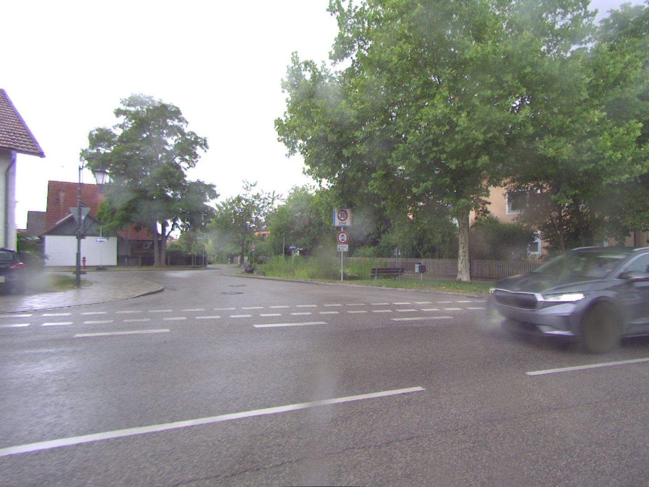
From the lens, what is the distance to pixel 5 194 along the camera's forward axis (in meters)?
16.2

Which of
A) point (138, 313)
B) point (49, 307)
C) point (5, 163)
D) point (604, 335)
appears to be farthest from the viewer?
point (5, 163)

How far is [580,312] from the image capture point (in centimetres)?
619

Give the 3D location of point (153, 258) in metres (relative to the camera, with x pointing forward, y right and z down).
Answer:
(37.00, -15.77, 1.37)

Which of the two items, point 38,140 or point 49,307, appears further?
point 38,140

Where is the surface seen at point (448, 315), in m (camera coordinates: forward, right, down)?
(8.82, 2.74, 1.53)

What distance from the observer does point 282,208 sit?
147ft

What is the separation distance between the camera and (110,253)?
38044 mm

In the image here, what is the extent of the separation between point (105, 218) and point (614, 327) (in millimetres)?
36445

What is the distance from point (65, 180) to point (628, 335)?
52.9 meters

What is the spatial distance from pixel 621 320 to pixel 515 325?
1.51 m

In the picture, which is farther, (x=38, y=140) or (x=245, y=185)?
(x=245, y=185)

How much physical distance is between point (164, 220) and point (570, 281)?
33.9 meters

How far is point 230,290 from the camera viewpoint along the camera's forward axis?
44.0ft

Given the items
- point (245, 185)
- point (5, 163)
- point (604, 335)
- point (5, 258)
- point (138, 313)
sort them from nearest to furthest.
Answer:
point (604, 335), point (138, 313), point (5, 258), point (5, 163), point (245, 185)

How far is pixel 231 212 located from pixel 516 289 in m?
37.7

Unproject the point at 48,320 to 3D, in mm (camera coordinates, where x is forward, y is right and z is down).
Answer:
(7496, -5166, 1382)

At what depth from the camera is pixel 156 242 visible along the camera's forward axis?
4477 centimetres

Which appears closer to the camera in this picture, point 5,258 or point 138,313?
point 138,313

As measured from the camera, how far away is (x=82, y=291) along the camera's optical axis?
12213mm

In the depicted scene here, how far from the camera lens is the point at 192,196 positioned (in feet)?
114

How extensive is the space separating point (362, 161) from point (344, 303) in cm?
726

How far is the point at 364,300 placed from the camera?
10.8 m
